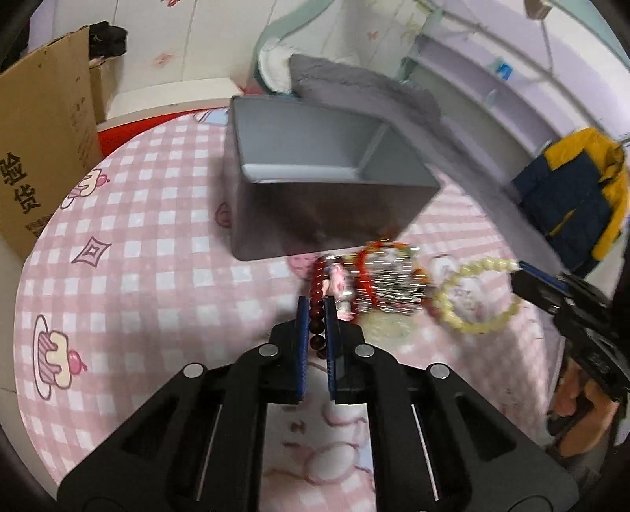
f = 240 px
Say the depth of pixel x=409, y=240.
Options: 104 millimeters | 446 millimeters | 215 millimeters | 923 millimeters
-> 215 millimeters
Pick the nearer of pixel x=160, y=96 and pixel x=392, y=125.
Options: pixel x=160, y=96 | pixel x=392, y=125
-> pixel x=392, y=125
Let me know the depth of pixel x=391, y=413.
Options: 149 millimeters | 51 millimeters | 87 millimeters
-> 51 millimeters
